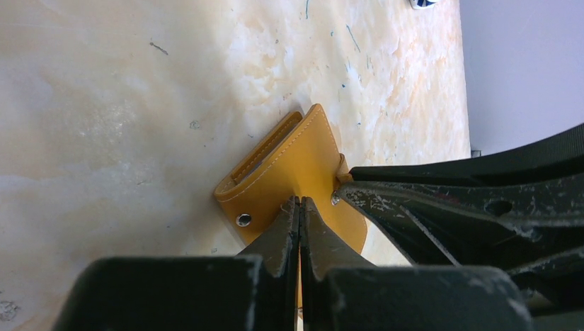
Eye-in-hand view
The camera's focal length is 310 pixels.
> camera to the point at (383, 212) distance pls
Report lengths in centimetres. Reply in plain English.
The point at (383, 212) is at a depth of 16.6 centimetres.
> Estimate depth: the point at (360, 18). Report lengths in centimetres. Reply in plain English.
From the viewpoint of this photo, the point at (360, 18) is 23.0 centimetres away.
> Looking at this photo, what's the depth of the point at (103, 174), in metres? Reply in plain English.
Along the camera's viewing axis, the point at (103, 174) is 0.102 metres out.
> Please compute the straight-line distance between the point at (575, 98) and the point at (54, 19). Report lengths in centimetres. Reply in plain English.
The 3D distance between the point at (575, 98) and the point at (54, 19) comes to 70.2 centimetres.
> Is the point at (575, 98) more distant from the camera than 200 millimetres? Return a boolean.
True
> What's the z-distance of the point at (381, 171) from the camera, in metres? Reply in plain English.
The point at (381, 171) appears at a camera distance of 0.165 metres.
